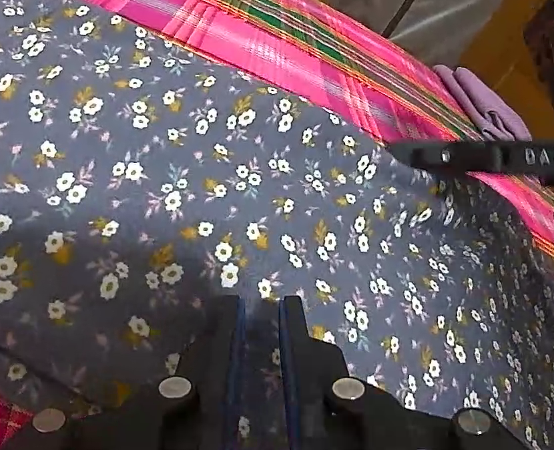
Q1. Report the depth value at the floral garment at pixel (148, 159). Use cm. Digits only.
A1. 15

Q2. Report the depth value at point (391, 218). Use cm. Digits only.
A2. 22

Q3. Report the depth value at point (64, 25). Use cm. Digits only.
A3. 16

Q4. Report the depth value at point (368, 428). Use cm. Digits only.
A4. 7

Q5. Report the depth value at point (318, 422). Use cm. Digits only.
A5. 7

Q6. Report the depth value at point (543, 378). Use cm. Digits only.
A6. 20

